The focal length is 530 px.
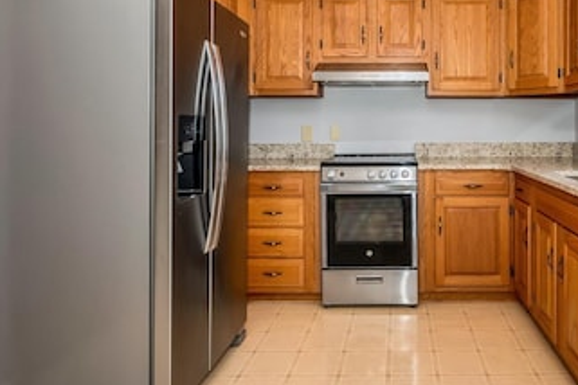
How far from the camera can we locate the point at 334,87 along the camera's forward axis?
12.7ft

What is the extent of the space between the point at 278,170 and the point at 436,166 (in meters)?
1.01

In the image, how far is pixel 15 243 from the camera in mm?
2206

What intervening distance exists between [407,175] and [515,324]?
42.2 inches

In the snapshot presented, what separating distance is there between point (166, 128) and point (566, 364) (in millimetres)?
1975

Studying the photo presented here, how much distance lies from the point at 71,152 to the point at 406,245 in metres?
1.99

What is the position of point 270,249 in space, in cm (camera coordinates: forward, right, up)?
(354, -8, -35)

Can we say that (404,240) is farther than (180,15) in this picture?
Yes

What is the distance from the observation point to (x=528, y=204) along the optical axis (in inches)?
110

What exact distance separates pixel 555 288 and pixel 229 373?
157 centimetres

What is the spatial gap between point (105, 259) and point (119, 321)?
0.23 metres

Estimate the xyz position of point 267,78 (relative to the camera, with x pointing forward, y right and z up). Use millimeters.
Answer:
(3622, -132, 787)

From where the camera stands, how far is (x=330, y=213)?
3.39 m

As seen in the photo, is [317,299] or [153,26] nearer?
[153,26]

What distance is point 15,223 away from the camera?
7.21 feet

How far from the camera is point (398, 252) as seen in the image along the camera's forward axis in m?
3.33

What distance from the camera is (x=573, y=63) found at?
2754mm

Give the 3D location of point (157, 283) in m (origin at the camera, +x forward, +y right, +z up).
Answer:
(2.13, -0.45, -0.32)

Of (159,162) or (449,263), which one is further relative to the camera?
(449,263)

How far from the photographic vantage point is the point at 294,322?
3.27 m

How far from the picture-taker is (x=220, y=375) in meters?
2.69
